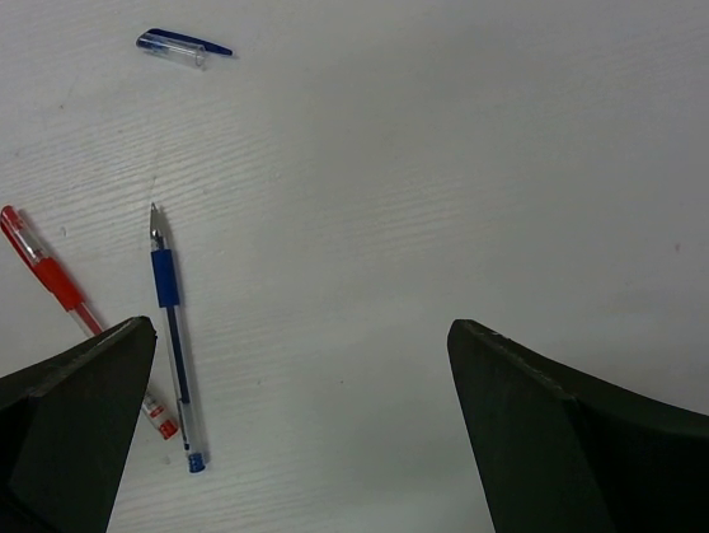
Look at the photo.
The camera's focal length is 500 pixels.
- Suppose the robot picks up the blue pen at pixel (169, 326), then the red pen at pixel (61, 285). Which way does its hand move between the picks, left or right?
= left
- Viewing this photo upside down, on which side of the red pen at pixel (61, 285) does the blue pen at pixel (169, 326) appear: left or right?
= left
